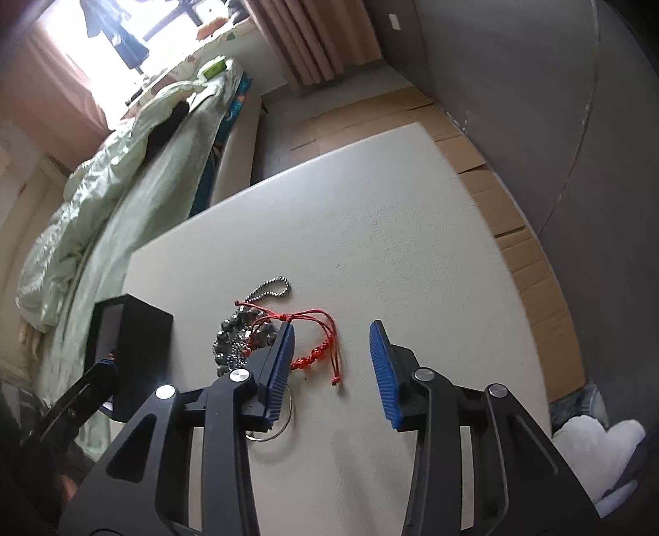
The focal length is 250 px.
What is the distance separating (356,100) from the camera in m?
1.078

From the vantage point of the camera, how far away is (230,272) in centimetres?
20.9

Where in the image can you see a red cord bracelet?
(315,349)

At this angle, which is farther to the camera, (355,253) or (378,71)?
(378,71)

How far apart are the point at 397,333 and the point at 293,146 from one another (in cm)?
109.7

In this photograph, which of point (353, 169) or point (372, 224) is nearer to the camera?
point (372, 224)

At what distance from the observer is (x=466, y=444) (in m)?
0.099

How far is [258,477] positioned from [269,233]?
7.60 inches

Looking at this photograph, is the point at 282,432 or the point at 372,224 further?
the point at 372,224

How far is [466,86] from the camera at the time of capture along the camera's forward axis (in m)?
0.557

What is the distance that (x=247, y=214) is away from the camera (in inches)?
9.28

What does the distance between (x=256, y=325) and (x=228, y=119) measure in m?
0.932

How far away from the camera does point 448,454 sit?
44 millimetres

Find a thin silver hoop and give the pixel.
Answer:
[284, 421]

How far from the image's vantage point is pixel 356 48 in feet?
3.494

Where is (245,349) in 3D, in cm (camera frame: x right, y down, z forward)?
(-5.9, 5.9, 16.4)

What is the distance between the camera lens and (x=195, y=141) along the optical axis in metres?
0.569

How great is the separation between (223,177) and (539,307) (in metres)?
0.925

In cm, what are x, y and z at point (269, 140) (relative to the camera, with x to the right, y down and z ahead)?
(-31.5, -63.7, 117.0)
